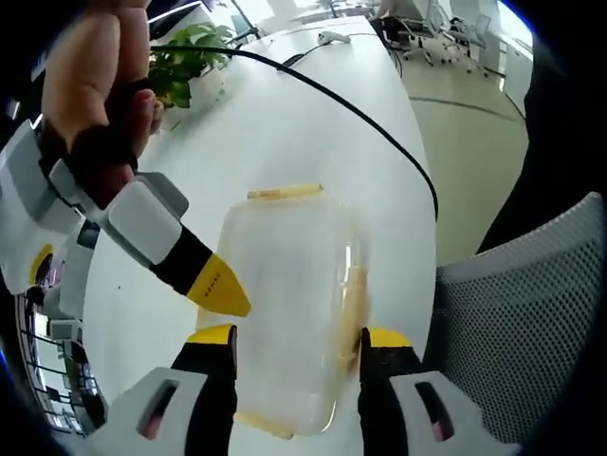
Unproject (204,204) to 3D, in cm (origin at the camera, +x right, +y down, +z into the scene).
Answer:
(-15.6, -5.0, 29.9)

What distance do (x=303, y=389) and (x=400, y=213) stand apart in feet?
0.662

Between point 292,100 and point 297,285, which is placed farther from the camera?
point 292,100

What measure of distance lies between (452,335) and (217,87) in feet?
2.316

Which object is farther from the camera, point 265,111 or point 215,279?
point 265,111

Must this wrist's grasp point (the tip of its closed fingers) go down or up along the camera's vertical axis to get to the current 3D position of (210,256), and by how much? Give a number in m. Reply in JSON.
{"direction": "up", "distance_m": 0.041}

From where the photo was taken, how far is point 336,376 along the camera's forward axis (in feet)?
0.494

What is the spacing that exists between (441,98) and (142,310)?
7.175 ft

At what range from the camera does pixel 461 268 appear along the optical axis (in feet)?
0.411

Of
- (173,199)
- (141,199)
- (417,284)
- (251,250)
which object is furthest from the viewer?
(251,250)

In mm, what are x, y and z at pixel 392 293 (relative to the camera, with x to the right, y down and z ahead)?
(83, 52, 163)

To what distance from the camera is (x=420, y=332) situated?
0.140m

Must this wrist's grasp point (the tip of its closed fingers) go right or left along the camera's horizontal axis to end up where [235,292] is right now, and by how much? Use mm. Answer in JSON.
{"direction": "left", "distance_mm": 31}

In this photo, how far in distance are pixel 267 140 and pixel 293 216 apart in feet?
0.523

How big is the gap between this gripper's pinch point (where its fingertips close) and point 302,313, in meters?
0.066

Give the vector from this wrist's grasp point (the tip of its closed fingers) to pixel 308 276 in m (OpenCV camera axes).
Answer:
(0.011, -0.009, 0.072)

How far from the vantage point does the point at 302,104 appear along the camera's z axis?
0.315 metres

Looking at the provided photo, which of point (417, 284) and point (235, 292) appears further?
point (417, 284)

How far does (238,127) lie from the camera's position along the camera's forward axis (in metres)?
0.358

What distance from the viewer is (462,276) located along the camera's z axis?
0.123 m

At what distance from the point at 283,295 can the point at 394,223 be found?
13.4 centimetres

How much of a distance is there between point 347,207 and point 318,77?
34.8 cm

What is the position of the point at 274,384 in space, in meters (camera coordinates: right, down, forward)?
(-0.026, 0.153, 0.165)

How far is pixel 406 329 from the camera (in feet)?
0.481

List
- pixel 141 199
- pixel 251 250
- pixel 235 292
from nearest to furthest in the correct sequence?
pixel 141 199 → pixel 235 292 → pixel 251 250

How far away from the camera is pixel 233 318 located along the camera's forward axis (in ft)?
0.681

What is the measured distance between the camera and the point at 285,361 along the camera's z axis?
17.1 centimetres
